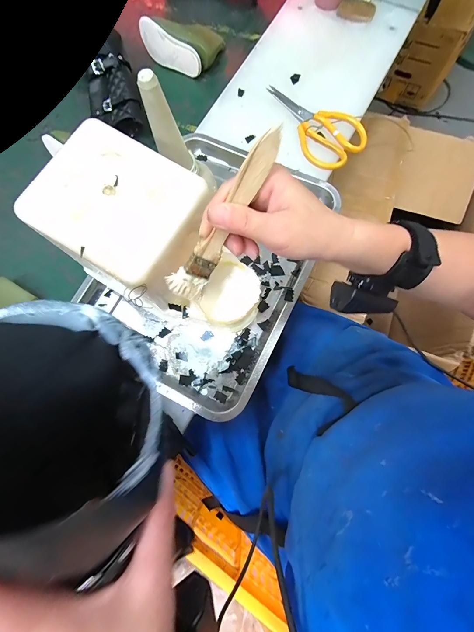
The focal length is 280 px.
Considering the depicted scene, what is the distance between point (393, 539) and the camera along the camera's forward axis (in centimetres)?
15.5

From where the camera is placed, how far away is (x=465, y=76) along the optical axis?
57.84 inches

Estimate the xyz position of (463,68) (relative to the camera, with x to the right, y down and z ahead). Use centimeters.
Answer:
(120.9, -132.1, 147.0)

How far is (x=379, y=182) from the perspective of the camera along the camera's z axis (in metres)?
0.602

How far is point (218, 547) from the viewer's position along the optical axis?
0.507m

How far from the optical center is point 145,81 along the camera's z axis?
268 millimetres

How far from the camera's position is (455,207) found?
613 millimetres

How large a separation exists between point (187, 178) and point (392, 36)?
56.1 cm

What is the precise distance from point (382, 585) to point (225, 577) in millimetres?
400

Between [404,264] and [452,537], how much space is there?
0.191m

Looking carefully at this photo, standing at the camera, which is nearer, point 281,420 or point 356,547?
point 356,547

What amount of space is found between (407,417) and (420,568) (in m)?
0.105

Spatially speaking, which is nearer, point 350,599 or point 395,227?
point 350,599

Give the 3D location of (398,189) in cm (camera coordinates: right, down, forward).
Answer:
(35.6, -27.9, 60.9)

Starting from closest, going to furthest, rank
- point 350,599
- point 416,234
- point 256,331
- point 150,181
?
point 350,599, point 416,234, point 150,181, point 256,331

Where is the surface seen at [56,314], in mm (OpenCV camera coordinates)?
(-110, -1, 168)

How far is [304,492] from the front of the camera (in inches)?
9.76

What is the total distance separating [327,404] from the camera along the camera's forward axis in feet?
1.167

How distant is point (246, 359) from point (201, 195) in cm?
22.0

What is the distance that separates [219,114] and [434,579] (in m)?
0.615

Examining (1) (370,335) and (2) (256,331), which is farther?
(1) (370,335)

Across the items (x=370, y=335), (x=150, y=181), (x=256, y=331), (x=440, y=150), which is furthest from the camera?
(x=440, y=150)

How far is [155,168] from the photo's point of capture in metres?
0.270
